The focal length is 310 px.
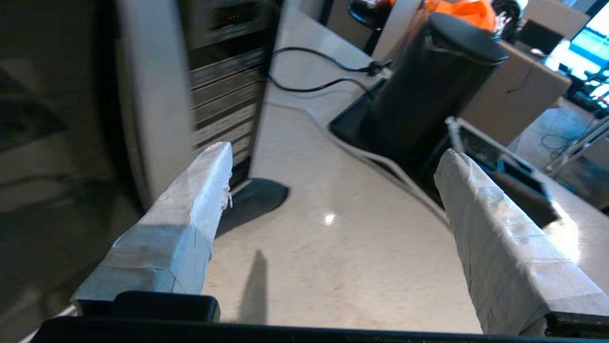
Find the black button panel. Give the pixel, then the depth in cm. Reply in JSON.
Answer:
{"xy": [224, 90], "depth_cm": 21.1}

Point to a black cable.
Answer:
(306, 90)

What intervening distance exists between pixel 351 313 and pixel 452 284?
150 mm

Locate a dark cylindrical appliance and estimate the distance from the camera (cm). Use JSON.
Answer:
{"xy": [427, 85], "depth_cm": 41.0}

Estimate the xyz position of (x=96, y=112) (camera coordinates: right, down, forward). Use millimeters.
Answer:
(-109, -31, 160)

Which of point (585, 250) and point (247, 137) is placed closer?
point (247, 137)

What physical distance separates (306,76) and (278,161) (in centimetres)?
23.3

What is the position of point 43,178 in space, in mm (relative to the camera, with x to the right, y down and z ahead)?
(-137, 4, 160)

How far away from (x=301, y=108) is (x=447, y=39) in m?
0.241

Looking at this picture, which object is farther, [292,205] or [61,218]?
[292,205]

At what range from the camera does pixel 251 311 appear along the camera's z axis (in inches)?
11.91

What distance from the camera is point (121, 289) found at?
65 mm

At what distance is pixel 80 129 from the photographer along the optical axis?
0.159m

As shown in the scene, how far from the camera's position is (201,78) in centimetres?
18.6

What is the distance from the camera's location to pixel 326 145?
0.478 m

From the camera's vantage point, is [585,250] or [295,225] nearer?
[295,225]

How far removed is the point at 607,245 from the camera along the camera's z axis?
1.714 ft

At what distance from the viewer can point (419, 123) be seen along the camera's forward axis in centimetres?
44.6

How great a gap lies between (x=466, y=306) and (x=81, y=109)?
1.404 feet

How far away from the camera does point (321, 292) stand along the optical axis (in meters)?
0.330
